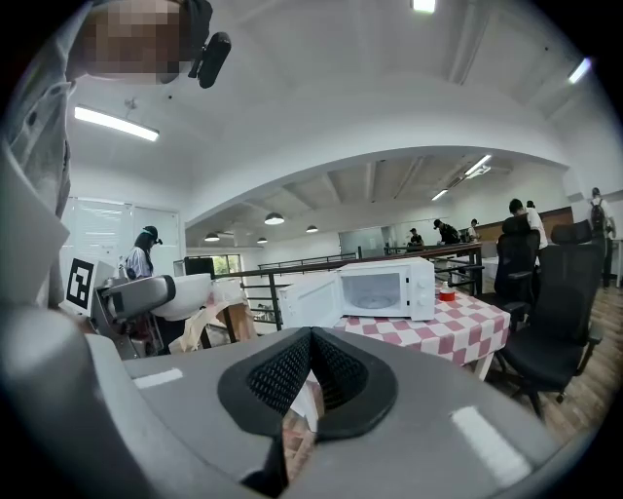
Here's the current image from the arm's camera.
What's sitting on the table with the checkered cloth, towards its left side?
A white microwave with its door open is on the checkered tablecloth.
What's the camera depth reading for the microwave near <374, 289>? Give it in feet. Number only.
2.9
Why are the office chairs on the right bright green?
They aren't green, the office chairs on the right are black.
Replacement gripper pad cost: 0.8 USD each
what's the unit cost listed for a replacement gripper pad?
The replacement gripper pad is listed at 0.8 USD each.
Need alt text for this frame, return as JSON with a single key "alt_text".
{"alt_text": "Fisheye view past a dark gripper in a large white-walled workspace, with tables, office chairs and several people in the background."}
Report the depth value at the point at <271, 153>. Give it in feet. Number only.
6.1
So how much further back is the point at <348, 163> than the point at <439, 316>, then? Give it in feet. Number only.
3.6
